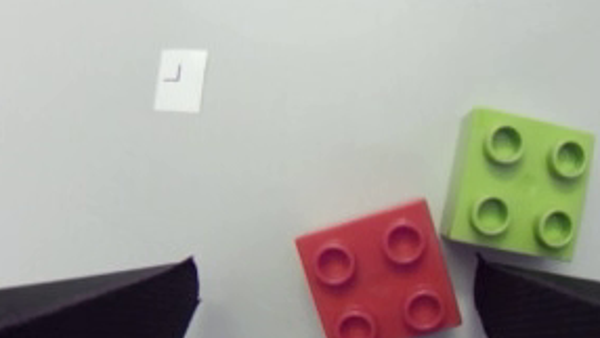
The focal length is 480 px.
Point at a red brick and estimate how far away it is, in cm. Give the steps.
Location: (380, 278)
Endpoints: (314, 301), (444, 260)
Apparent size = √((444 - 314)² + (301 - 260)²) = 136 px
Physical size ≈ 3.1 cm
Distance from the camera = focal length · physical size / apparent size = 480 · 3.1 / 136 = 10.9 cm
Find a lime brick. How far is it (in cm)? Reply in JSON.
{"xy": [525, 183], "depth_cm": 10.2}
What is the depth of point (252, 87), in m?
0.130
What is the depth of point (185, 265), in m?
0.102
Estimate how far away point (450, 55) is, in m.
0.126
